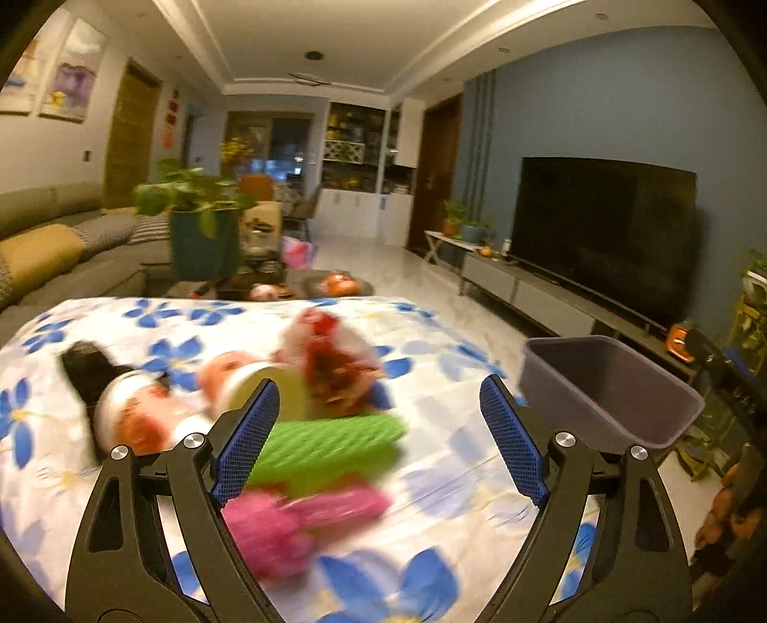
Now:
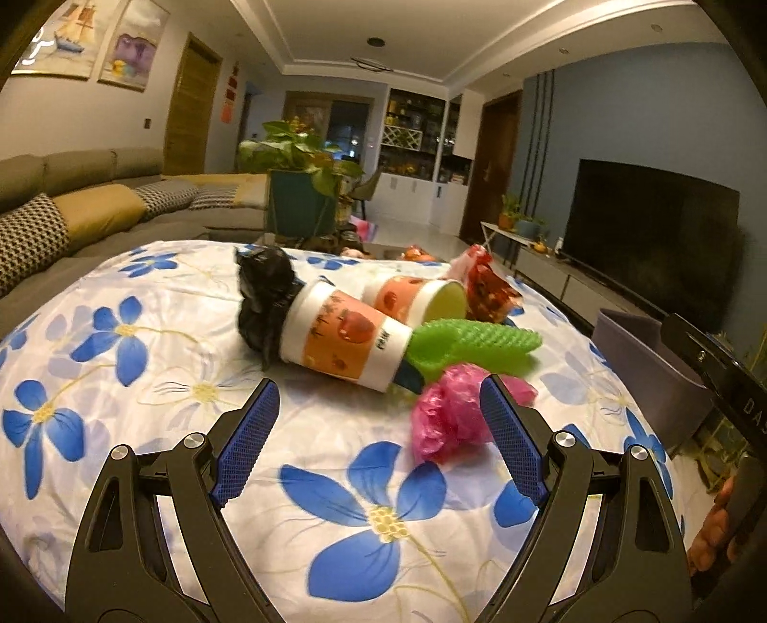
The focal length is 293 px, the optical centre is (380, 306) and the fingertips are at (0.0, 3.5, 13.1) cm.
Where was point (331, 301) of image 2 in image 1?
[129, 404]
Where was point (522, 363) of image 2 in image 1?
[380, 458]
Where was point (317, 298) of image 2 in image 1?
[116, 401]
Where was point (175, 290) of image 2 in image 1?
[54, 370]
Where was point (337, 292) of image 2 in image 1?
[143, 389]
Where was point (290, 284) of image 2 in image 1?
[113, 376]
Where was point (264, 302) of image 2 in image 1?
[87, 398]
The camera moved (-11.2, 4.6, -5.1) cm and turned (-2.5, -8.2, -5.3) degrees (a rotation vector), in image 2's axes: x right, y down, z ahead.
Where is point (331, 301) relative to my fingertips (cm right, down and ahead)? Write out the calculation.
Match in image 1: (129, 404)
Lens distortion: too large to triangulate
Depth by eye: about 20.1 cm
Right of the camera = (x - centre x) * depth / focal length = (331 - 380) * 20.1 / 293 = -3.4 cm
Down from the camera = (y - centre y) * depth / focal length = (301 - 306) * 20.1 / 293 = -0.3 cm
From the fingertips = (right, down, depth) - fingertips = (-3.4, -0.3, 20.1) - (0.0, 3.5, 13.1) = (-3.4, -3.8, 7.0) cm
Between the fingers? no
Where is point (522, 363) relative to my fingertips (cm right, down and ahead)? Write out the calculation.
Match in image 1: (380, 458)
Lens distortion: too large to triangulate
Depth by eye: about 22.8 cm
Right of the camera: about 12.2 cm
Down from the camera: about 4.9 cm
From the fingertips = (right, down, depth) - fingertips = (12.2, 4.9, 22.8) - (0.0, 3.5, 13.1) = (12.2, 1.4, 9.7) cm
Between the fingers? no
